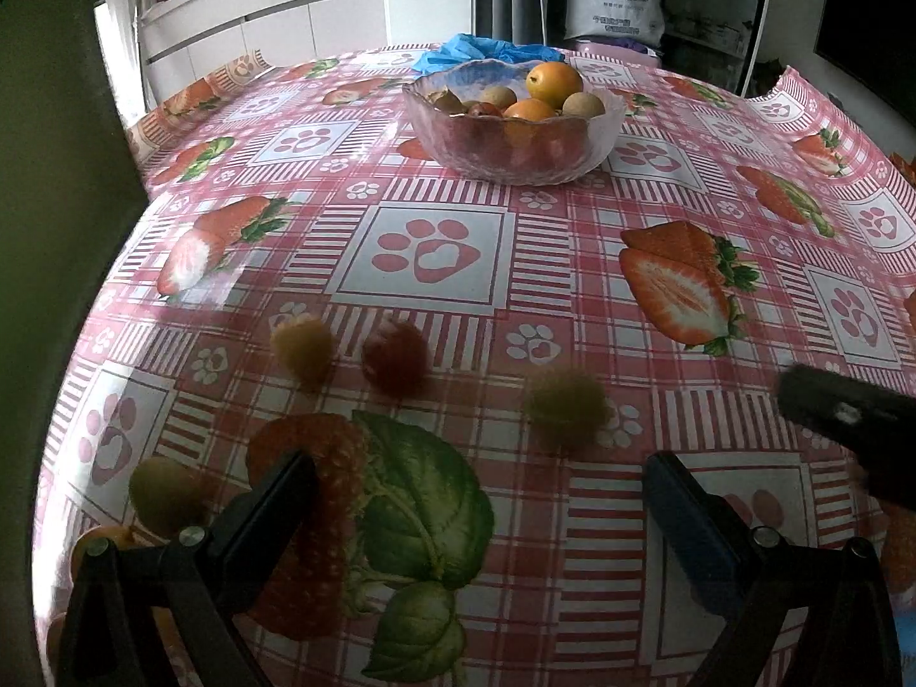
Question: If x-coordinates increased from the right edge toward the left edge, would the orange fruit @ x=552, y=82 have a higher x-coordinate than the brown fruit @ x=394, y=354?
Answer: no

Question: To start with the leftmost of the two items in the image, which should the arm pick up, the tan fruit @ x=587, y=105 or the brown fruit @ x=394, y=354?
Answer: the brown fruit

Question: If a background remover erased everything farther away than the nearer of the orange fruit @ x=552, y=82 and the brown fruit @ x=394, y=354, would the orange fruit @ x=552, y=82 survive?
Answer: no

